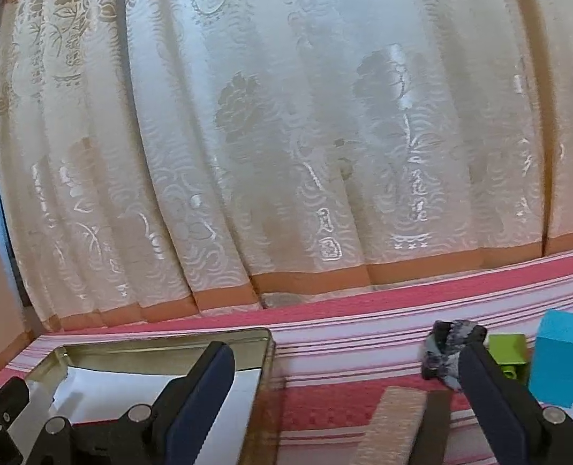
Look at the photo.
Which is the far one, the upright turquoise block at x=564, y=364 or the point at x=143, y=273?
=> the point at x=143, y=273
Does the camera see the pink-and-white striped cloth at x=341, y=348 at a greater distance than the long tan cardboard box at x=384, y=450?
=> yes
If you measured straight from the dark brown strip at x=424, y=460 to the point at x=278, y=153 with a ruler, what would you get?
=> 33.9 centimeters
How do the point at x=278, y=153 and the dark brown strip at x=424, y=460 compare, which is closer to the camera?
=> the dark brown strip at x=424, y=460
What's the depth of the lime-green block at x=507, y=353 in this frame?
=> 18.5 centimeters
How far from the upright turquoise block at x=564, y=364 is the long tan cardboard box at x=384, y=450?
=> 12.8 centimeters
Distance of the point at x=504, y=348 from the lens?
=> 19.2 centimeters
what is distance of the point at x=167, y=406 to the camera
=> 7.6 centimeters
